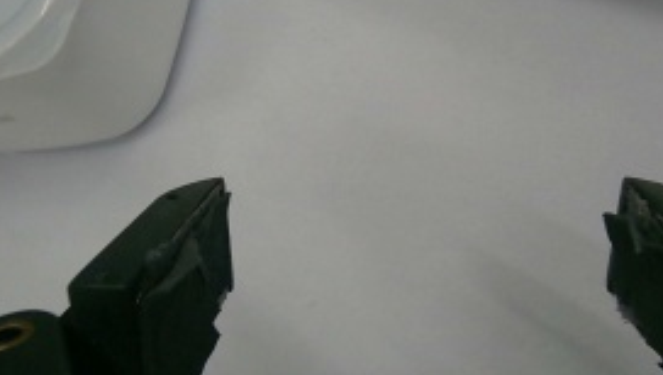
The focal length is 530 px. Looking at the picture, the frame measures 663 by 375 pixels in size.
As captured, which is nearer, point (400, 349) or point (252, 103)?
point (400, 349)

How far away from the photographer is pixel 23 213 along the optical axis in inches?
9.17

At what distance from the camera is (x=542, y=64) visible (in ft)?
0.557

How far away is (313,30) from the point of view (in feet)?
0.700

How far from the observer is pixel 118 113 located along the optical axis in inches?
8.41

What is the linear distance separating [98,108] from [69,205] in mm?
46

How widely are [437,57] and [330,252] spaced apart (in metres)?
0.079

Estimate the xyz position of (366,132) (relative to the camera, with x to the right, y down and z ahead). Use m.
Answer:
(0.013, -0.019, 0.186)

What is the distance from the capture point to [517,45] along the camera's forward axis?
0.577 ft

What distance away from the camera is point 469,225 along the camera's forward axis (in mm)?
159

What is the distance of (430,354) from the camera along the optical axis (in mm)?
149

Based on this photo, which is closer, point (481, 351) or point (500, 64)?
point (481, 351)

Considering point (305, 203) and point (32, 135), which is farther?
point (32, 135)

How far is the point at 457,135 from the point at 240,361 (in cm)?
10.0

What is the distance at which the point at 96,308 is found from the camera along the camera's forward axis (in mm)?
67

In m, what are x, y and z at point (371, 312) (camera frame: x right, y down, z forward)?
(0.012, 0.038, 0.160)

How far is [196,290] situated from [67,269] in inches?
6.10
